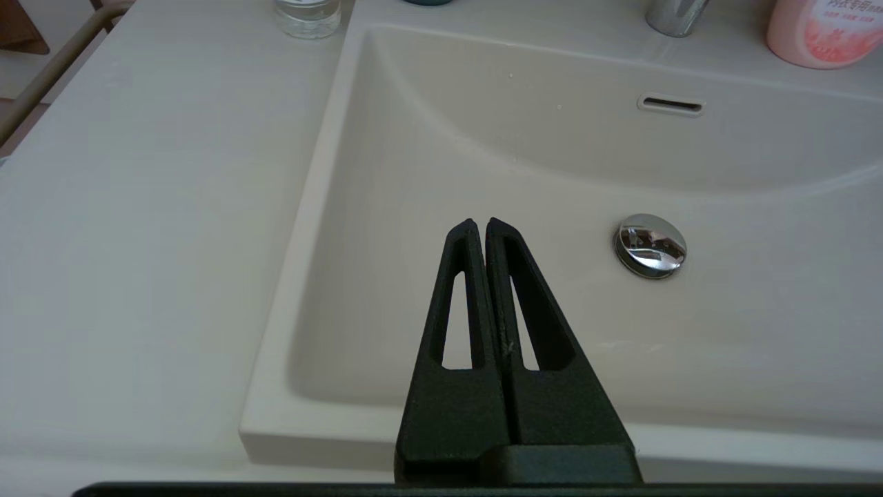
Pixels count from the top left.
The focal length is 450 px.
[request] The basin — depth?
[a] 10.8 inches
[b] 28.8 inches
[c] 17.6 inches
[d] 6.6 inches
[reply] [c]
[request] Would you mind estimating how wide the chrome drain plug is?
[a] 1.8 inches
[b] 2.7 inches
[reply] [b]
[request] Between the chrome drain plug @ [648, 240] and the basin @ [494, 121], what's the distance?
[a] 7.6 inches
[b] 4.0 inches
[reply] [a]
